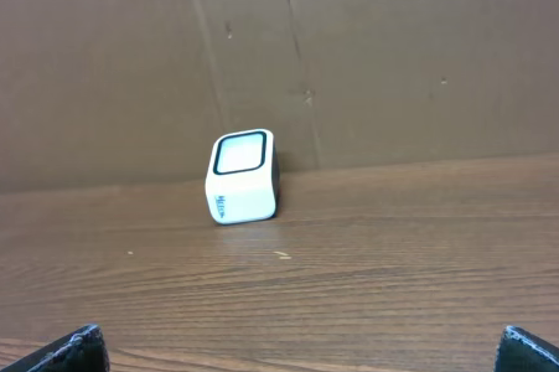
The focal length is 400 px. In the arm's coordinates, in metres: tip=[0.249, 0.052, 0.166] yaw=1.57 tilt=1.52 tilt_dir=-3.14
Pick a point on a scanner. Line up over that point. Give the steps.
Scanner: at (241, 176)
Spot straight below the gripper: below the image
Error right in the image ≈ -0.101 m
Error up in the image ≈ 0.412 m
Image right, in the arm's axes = (cos(yaw), sin(yaw)) = (cos(1.57), sin(1.57)) = (0.001, 1.000)
Image up, in the arm's axes = (-sin(yaw), cos(yaw)) = (-1.000, 0.001)
Move = error right × image right + error up × image up = -0.101 × (0.001, 1.000) + 0.412 × (-1.000, 0.001) = (-0.412, -0.101) m
New position = tip + move = (0.249, 0.052) + (-0.412, -0.101) = (-0.163, -0.049) m
Distance to move = √((-0.412)² + (-0.101)²) = 0.424 m
Lined up before moving (within 0.02 m)? 0.424 ≥ 0.02, so no
